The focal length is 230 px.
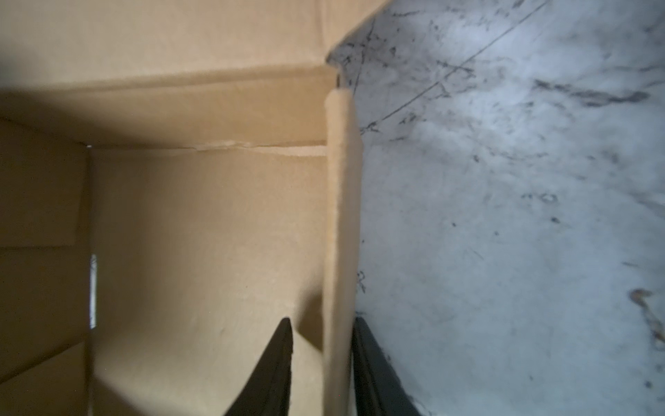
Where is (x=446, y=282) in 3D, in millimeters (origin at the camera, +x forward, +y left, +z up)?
(89, -47, -29)

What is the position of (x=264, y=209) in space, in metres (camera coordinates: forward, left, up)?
(0.103, 0.027, -0.003)

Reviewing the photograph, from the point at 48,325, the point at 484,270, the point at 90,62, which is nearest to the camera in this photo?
the point at 90,62

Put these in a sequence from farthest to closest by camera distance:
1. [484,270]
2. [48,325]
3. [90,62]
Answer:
[48,325] > [484,270] > [90,62]

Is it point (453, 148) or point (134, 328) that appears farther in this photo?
point (134, 328)

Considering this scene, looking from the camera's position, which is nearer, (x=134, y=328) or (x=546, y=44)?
(x=546, y=44)

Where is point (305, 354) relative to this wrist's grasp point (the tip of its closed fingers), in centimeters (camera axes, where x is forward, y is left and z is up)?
(0.5, 0.9, -1.0)

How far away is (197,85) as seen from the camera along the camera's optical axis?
0.061 metres

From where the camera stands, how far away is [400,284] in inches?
3.68

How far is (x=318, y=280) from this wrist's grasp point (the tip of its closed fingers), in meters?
0.020

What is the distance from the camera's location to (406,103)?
0.302 feet

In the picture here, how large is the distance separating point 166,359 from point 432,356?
13.1 centimetres

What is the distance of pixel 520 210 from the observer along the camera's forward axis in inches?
3.27

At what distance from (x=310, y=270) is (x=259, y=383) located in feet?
0.136

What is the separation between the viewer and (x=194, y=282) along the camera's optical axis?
0.115 metres

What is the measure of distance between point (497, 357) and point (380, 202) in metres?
0.068

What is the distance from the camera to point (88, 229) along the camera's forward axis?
0.431ft

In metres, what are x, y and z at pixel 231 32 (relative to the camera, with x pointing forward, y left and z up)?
(0.055, 0.022, 0.038)

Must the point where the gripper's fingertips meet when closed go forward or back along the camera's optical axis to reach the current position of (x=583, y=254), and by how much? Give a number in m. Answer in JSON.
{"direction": "back", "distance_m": 0.017}

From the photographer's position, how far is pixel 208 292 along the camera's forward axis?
113mm

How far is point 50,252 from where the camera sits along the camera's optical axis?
0.390 ft

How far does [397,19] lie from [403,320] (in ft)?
0.366

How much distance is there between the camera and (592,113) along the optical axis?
0.077 metres

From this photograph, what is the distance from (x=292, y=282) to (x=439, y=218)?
0.065m

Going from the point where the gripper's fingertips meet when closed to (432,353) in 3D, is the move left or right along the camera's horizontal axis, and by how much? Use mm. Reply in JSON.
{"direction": "right", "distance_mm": 42}
